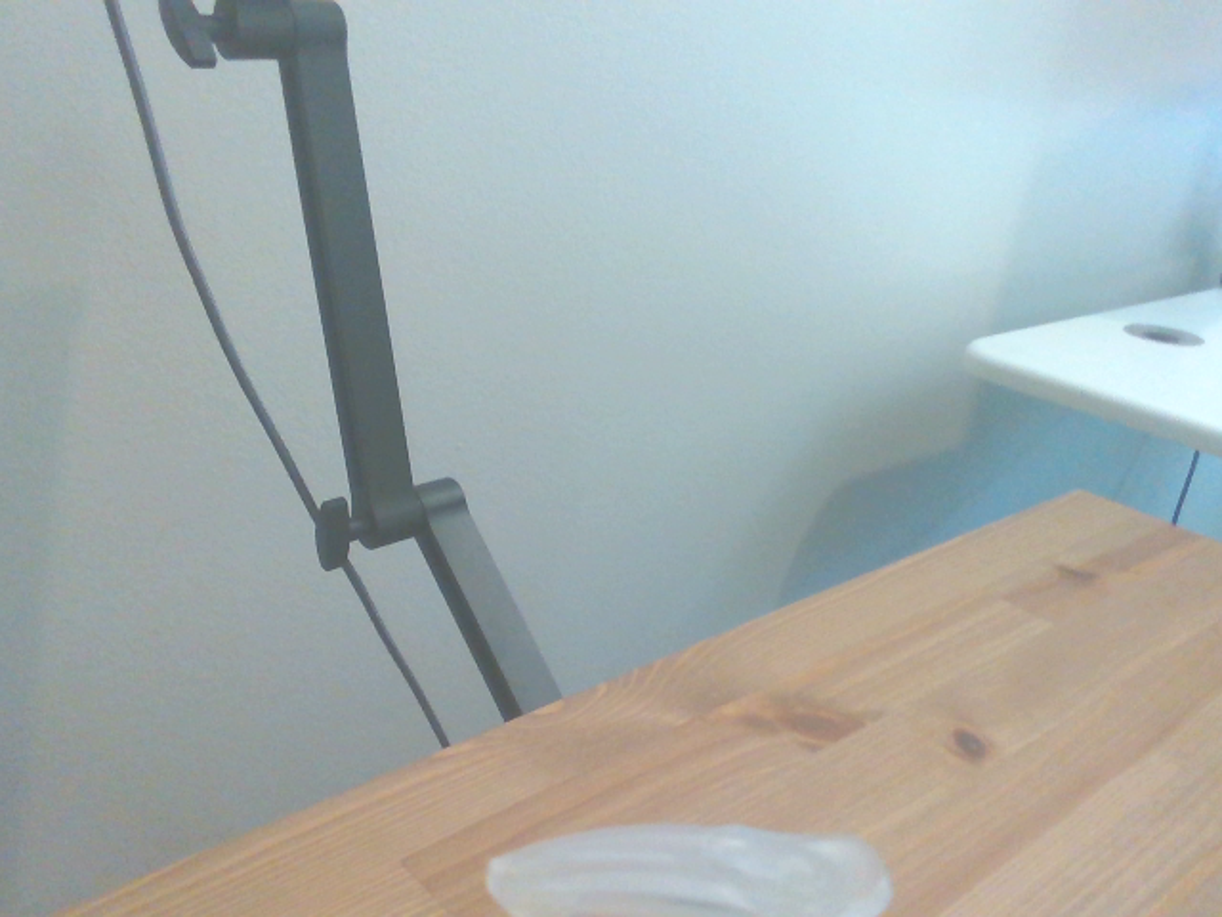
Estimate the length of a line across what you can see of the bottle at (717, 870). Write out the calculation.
True size: about 13.8 cm
Edges: (487, 870), (886, 870)
Apparent size = 886 - 487 = 399 px
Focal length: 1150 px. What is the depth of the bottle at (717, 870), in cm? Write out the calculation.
Depth = focal length * true size / apparent size = 1150 * 13.8 / 399 = 39.8 cm
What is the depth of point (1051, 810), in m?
0.44
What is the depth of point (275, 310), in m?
0.67
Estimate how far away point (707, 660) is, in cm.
51.8
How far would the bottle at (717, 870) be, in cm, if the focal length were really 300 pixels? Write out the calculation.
Depth = focal length * true size / apparent size = 300 * 13.8 / 399 = 10.4 cm
